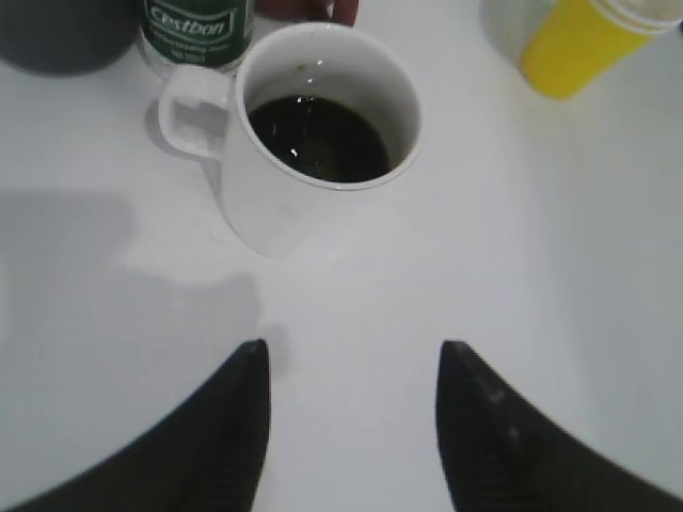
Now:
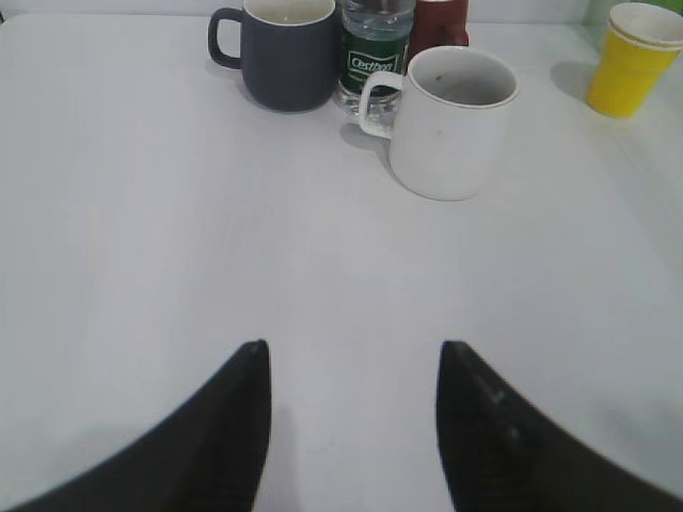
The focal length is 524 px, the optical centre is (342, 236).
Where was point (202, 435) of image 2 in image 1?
on the gripper
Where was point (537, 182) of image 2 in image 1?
[436, 225]
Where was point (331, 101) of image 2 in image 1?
[131, 55]
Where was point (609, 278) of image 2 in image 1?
hidden
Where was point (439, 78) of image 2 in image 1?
[302, 67]
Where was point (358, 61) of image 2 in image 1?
[161, 14]
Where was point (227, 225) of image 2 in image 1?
out of view
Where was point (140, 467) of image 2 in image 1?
on the gripper
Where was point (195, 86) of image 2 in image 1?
out of view
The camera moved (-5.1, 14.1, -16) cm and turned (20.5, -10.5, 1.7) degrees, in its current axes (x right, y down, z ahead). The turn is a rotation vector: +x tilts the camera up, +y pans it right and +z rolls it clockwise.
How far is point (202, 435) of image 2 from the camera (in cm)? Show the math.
In image 1: it moves with the camera, so can't triangulate
Estimated depth: about 7.9 cm
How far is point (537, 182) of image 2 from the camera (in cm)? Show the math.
In image 1: (436, 225)
Lens distortion: small
Without the rotation = (436, 225) rotated by (-20.5, 10.5, -1.7) degrees = (552, 420)
Parallax in y = 420 - 182 = 238 px
Pixels from centre = 420 - 236 = 184 px
Depth = (focal length * move down - pixels from centre * move ahead) / parallax = (524 * 14.1 - 184 * (-16)) / 238 = (7388.4 - (-2944)) / 238 = 10332.4 / 238 = 43.4 cm
